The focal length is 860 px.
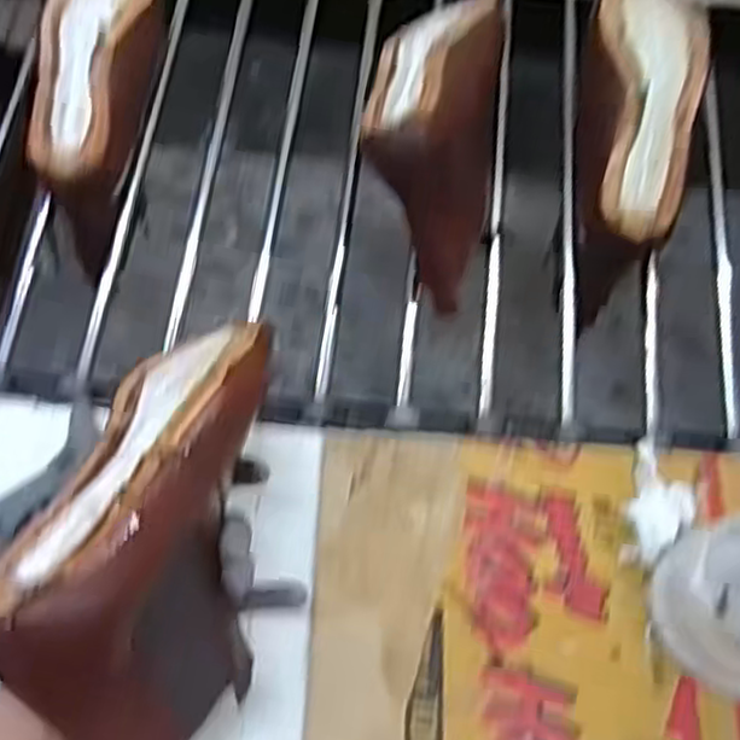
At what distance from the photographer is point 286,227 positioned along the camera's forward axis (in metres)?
0.904

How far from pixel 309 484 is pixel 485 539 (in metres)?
0.114

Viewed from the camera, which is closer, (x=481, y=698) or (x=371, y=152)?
(x=481, y=698)

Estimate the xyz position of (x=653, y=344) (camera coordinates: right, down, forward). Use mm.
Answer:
(206, -16, 653)

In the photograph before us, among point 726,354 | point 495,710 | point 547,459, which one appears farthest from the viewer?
point 726,354

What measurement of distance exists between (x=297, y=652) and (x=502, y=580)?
0.430 feet

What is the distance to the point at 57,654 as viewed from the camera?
1.087 ft

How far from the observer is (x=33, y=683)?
33.0 centimetres

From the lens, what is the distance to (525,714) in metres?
0.488

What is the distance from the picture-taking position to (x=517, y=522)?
0.541 meters

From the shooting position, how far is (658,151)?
26.13 inches

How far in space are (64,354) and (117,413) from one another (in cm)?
22.1

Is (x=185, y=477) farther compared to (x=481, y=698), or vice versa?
(x=481, y=698)

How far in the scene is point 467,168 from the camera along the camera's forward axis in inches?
25.32

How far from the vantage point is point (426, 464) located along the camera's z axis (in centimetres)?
55.3

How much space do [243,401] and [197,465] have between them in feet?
0.166

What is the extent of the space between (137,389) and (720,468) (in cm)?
37.5

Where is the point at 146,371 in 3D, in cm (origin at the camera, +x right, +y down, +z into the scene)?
(-12.4, 0.2, 47.0)

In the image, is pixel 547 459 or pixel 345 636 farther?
pixel 547 459

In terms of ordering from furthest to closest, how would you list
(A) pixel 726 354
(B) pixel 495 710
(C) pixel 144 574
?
(A) pixel 726 354 > (B) pixel 495 710 > (C) pixel 144 574

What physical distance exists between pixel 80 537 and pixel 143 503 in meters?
0.030

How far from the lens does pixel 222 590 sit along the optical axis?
41.6 centimetres

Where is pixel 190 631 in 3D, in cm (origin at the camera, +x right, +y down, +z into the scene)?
(-8.5, 12.3, 39.2)
